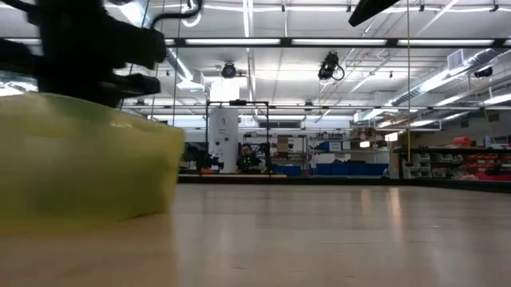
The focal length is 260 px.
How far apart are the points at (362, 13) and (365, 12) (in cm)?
0.3
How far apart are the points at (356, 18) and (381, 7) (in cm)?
4.8
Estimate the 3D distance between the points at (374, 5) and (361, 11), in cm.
1.3
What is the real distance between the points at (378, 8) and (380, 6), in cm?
0.3
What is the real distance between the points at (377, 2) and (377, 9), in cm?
0.7
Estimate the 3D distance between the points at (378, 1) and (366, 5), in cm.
1.1
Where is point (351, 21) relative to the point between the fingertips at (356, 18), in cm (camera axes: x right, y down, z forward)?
0.1, -0.6, 1.8
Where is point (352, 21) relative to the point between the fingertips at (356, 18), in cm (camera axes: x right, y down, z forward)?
0.2, -0.6, 1.8
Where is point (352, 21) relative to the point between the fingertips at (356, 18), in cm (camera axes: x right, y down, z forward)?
0.2, -0.5, 1.8
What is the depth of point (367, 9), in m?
0.282
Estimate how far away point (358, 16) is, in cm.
32.3
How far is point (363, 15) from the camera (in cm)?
28.5
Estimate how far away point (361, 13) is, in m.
0.285
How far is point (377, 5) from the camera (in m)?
0.278
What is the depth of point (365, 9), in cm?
28.2
